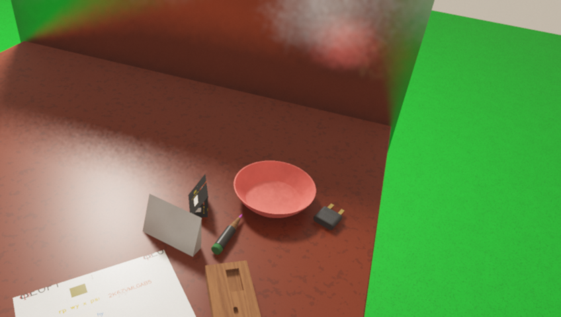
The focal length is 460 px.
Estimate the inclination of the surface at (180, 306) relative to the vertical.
90 degrees
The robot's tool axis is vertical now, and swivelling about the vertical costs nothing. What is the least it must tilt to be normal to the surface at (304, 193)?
48 degrees
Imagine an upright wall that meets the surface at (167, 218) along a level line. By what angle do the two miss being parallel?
19 degrees
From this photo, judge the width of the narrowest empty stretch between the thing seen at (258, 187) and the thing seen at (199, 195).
1.9 inches
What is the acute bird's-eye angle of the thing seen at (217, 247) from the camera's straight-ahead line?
18 degrees
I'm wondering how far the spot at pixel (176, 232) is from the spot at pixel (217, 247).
2.7 inches
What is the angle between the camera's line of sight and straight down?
54 degrees
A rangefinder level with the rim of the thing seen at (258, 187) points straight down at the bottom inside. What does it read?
1.2 inches
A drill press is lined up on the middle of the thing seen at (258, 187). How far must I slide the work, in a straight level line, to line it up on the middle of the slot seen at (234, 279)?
8.5 inches
